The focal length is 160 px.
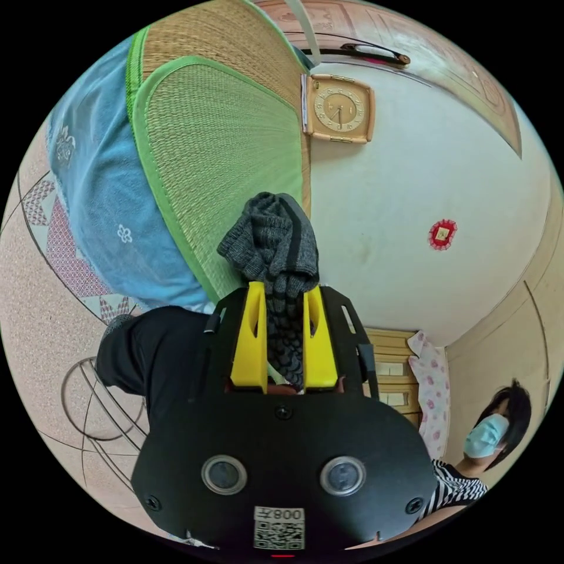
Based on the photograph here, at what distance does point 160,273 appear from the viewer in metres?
0.179

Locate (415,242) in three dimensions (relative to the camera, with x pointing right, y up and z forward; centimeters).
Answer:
(100.7, 35.8, 101.8)

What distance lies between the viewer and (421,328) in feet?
5.604

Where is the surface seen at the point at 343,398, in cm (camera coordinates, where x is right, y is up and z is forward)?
(2.1, -4.0, 5.1)

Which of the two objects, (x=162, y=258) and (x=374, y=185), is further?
(x=374, y=185)

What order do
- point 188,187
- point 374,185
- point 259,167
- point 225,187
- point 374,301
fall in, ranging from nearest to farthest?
point 188,187 → point 225,187 → point 259,167 → point 374,185 → point 374,301

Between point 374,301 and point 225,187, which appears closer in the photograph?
point 225,187

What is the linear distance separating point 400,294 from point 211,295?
1735 millimetres

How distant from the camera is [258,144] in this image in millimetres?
271

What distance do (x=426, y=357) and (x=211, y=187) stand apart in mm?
2647

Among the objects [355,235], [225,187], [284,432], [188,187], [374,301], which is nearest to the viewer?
[284,432]

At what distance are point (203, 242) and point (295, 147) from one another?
2.084 ft

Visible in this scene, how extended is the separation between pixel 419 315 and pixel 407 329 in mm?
337

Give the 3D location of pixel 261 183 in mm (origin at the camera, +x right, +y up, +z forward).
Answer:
(-56, 244, 333)

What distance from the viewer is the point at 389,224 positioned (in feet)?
3.272

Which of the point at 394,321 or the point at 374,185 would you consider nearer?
the point at 374,185

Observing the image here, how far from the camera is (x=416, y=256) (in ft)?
3.590

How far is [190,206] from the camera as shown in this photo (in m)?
0.152

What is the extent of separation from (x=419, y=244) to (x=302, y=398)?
1.465 m

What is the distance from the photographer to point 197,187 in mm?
155

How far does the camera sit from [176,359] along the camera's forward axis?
185 mm

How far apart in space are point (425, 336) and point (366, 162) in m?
2.172

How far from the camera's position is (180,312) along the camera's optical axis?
0.237 meters
